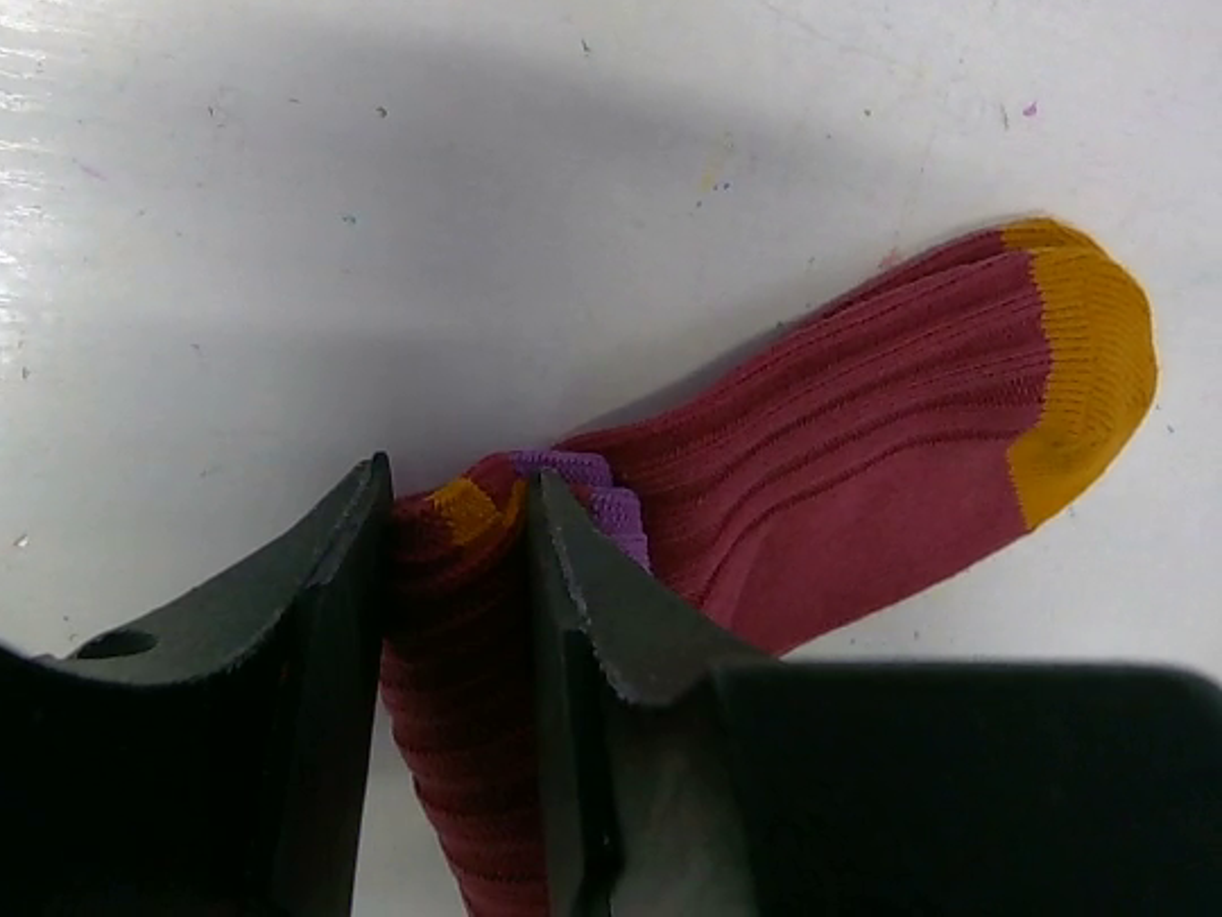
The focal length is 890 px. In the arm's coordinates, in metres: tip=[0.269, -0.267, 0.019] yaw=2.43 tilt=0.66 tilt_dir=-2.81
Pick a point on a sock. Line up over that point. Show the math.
Sock: at (933, 413)
Where the gripper would land: (459, 484)
Offset right in the picture ≈ 0.097 m
Offset up in the picture ≈ 0.004 m
Picture right, in the arm's axes = (cos(yaw), sin(yaw)) = (cos(2.43), sin(2.43)) = (-0.757, 0.653)
Picture up, in the arm's axes = (-sin(yaw), cos(yaw)) = (-0.653, -0.757)
Move = offset right × picture right + offset up × picture up = 0.097 × (-0.757, 0.653) + 0.004 × (-0.653, -0.757) = (-0.076, 0.060) m
New position = tip + move = (0.269, -0.267) + (-0.076, 0.060) = (0.193, -0.207) m
Length of the move = √((-0.076)² + 0.060²) = 0.097 m
Lined up before moving (within 0.02 m)? 0.097 ≥ 0.02, so no
